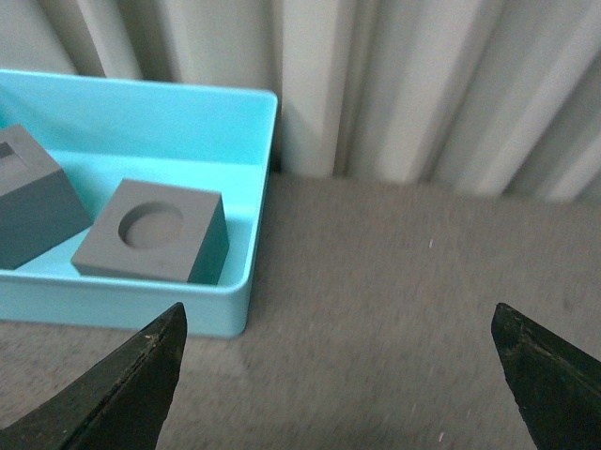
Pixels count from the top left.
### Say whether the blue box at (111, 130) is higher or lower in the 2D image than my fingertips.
In the 2D image, the blue box at (111, 130) appears higher than the fingertips.

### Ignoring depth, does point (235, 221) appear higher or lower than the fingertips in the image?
In the image, point (235, 221) appears higher than the fingertips.

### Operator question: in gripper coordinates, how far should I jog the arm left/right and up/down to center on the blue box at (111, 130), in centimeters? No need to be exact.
Aligning the claw with the blue box at (111, 130) in the gripper frame takes 23 centimeters to the left and 5 centimeters down.

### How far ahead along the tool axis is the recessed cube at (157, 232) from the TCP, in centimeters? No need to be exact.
19 centimeters.

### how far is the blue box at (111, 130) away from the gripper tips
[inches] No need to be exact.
The blue box at (111, 130) is 17 inches away.

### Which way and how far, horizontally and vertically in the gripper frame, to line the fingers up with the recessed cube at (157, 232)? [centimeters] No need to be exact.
The gripper should go 13 centimeters to the left and 9 centimeters down.

